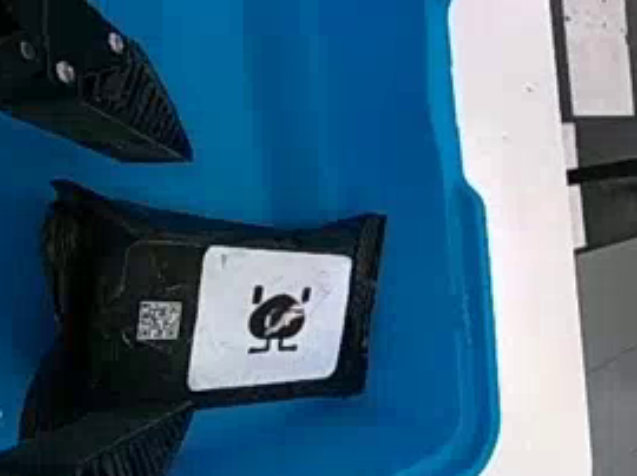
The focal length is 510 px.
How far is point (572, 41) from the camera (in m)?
1.651
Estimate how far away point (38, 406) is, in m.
0.174
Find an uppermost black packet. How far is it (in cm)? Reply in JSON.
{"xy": [213, 309], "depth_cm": 18.2}
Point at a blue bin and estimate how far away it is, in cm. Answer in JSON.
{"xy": [307, 78], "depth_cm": 24.2}
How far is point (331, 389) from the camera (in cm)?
22.8
